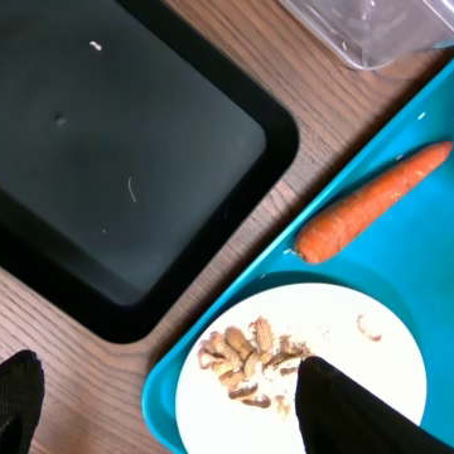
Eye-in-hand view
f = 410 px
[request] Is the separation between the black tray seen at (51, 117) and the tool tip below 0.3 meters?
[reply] yes
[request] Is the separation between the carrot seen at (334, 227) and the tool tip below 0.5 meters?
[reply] yes
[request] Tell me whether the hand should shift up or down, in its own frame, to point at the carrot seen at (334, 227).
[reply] down
